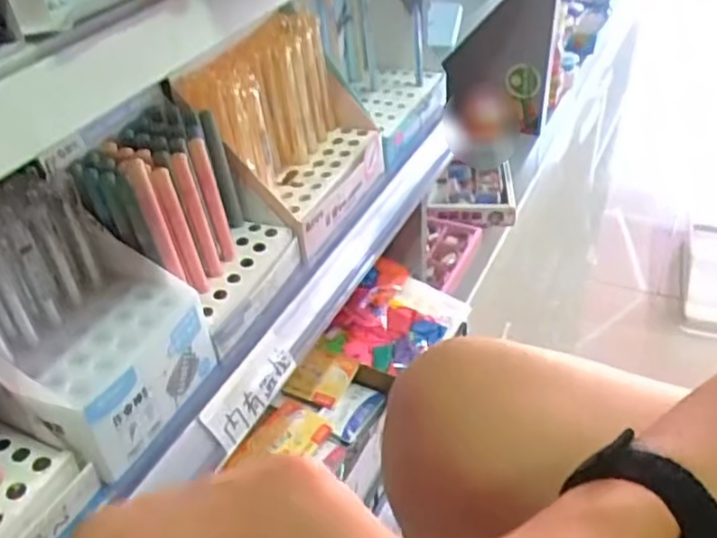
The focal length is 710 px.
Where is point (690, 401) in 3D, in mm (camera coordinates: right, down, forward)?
(147, 59, 315)

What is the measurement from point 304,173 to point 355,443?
0.280 m

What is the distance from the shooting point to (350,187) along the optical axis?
0.609m

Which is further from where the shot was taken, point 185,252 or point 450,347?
point 185,252

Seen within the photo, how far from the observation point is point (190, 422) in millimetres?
455

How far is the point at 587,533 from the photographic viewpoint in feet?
0.777

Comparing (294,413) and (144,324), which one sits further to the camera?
(294,413)

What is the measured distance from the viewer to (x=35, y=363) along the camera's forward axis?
406 millimetres

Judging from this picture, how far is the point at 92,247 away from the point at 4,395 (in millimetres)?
107

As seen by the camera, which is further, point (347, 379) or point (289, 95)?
point (347, 379)

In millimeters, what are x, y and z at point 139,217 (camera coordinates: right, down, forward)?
(-134, -32, 437)

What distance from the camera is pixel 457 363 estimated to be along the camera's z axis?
37.4cm

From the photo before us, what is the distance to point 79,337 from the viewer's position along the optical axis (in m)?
0.422

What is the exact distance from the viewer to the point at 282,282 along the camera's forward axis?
53.2 cm

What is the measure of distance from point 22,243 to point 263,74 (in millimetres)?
248

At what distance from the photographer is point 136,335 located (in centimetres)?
41.7

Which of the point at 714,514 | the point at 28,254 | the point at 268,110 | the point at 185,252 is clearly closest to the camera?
the point at 714,514

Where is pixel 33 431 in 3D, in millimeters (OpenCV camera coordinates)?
(-181, 91, 397)

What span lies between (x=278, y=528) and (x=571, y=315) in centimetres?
114.5

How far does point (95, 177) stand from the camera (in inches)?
17.30

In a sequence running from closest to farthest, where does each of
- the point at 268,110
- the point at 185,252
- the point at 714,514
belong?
the point at 714,514 < the point at 185,252 < the point at 268,110

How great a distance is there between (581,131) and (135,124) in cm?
183.0
